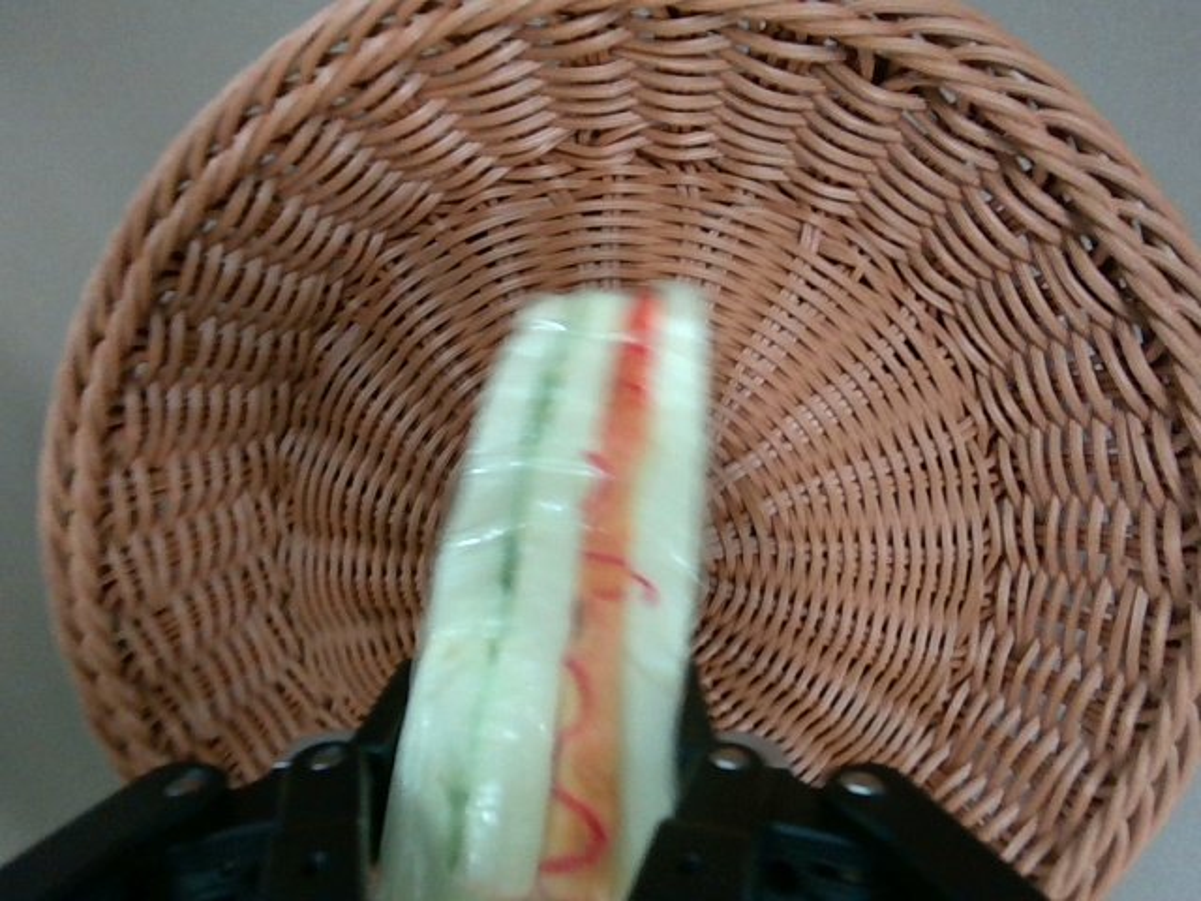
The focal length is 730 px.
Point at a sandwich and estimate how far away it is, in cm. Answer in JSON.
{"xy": [563, 697], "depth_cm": 13.0}
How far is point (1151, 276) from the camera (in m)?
0.160
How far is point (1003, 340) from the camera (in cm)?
19.5
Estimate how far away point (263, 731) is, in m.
0.218
